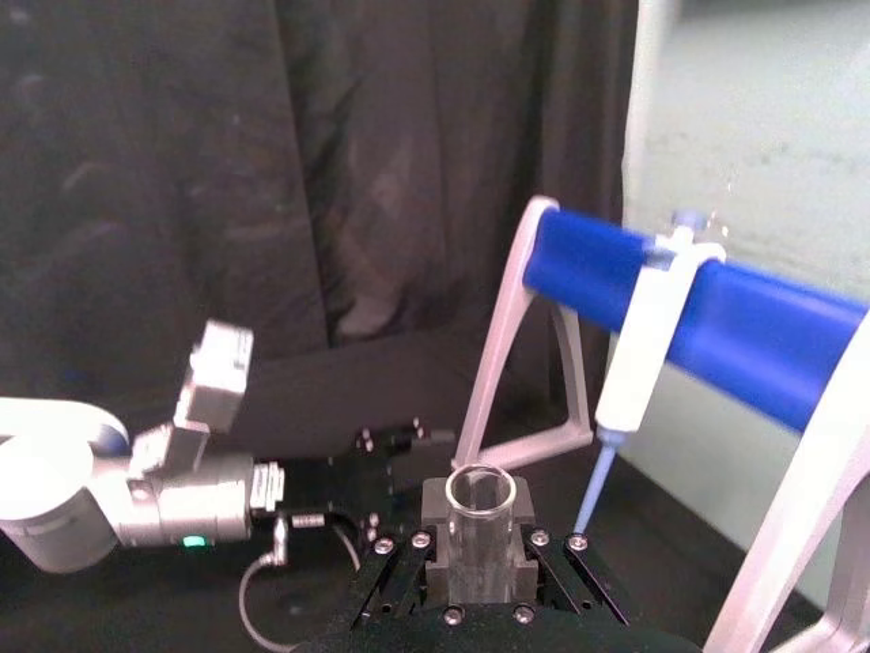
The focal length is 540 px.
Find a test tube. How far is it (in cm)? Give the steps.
Location: (481, 490)
Opposite edges: (449, 533), (511, 533)
Size in the image = 511 - 449 = 62 px
Actual size ≈ 1.6 cm
Distance = focal length × actual size / size in the image = 540 × 1.6 / 62 = 13.9 cm
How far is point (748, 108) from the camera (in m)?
0.65
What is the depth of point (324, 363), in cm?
75.9
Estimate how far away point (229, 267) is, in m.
0.70
